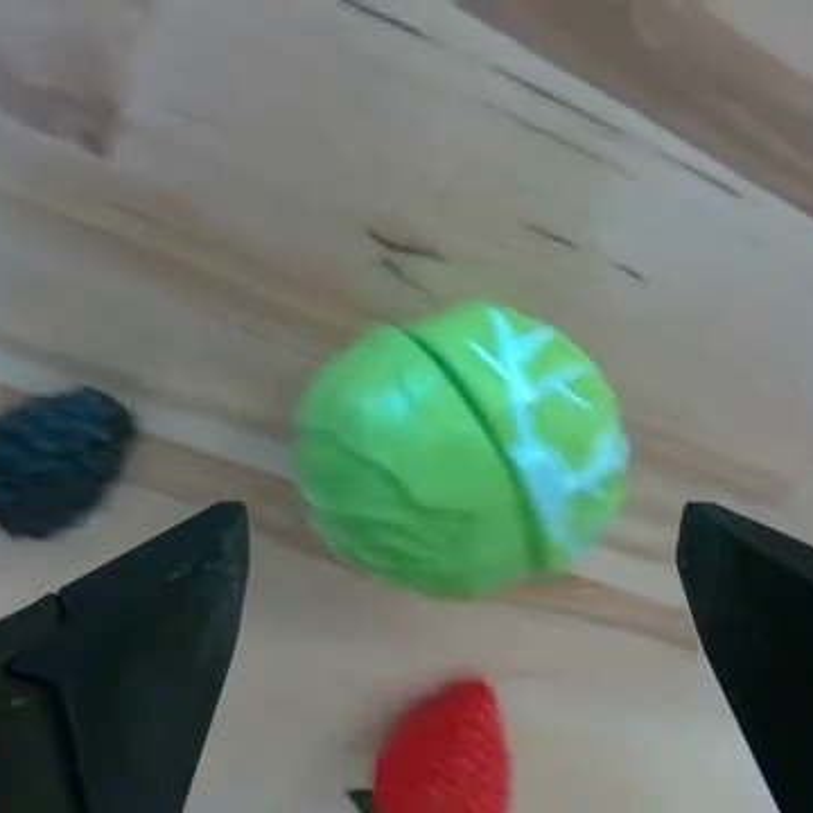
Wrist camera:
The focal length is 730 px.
Operator: I'd like the distance from the camera to the dark berry @ (x=50, y=461). I need it in millimetres.
Robot: approximately 116 millimeters
Operator: Give me the range from the camera to the green ball @ (x=459, y=448). I need it in millimetres.
Robot: approximately 101 millimeters
Operator: Any idea how wide the green ball @ (x=459, y=448) is in millimetres?
Robot: approximately 51 millimeters
